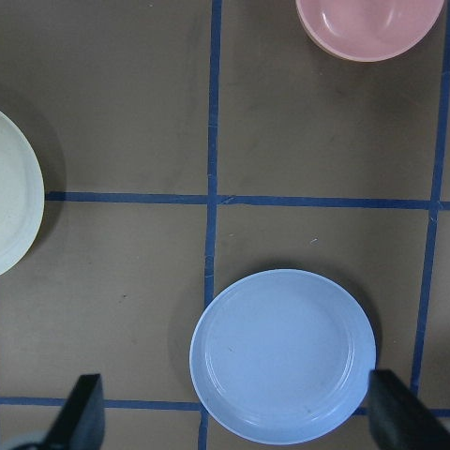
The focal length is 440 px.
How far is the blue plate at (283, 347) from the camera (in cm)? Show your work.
Real span ≈ 19.8 cm
Edges: (190, 356), (375, 356)
Apparent span = 375 - 190 = 185 px
Distance = focal length × real span / apparent span = 440 × 19.8 / 185 = 47.1 cm
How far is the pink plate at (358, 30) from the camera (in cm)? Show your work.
Real span ≈ 10.9 cm
Edges: (306, 30), (428, 30)
Apparent span = 428 - 306 = 122 px
Distance = focal length × real span / apparent span = 440 × 10.9 / 122 = 39.3 cm
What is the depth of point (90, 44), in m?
0.446
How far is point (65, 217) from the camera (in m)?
0.471
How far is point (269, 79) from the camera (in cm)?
44.9
